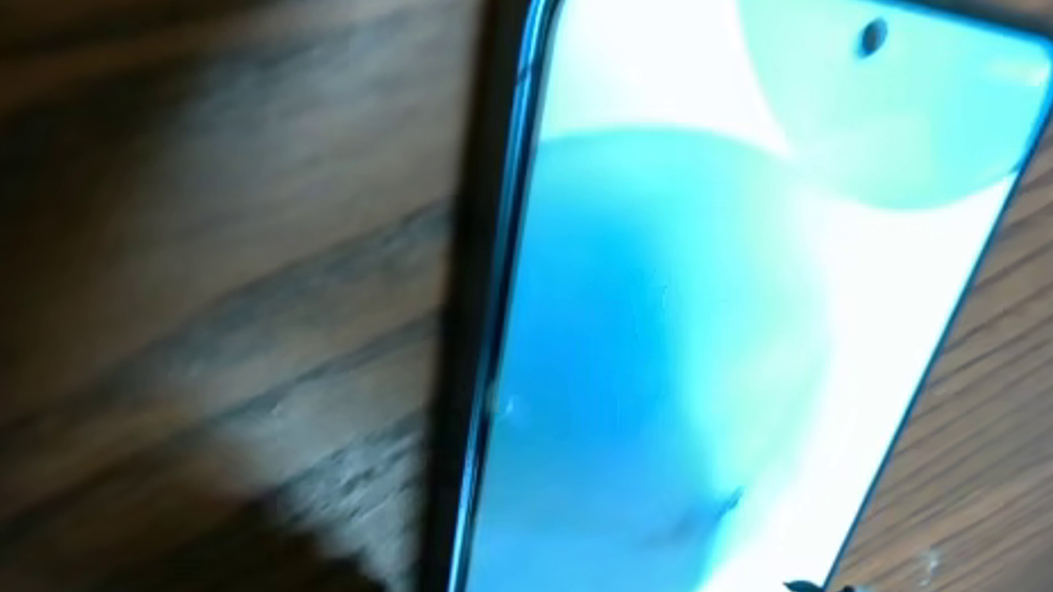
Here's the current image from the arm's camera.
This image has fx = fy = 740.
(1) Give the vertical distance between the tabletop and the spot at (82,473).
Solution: 0.0 cm
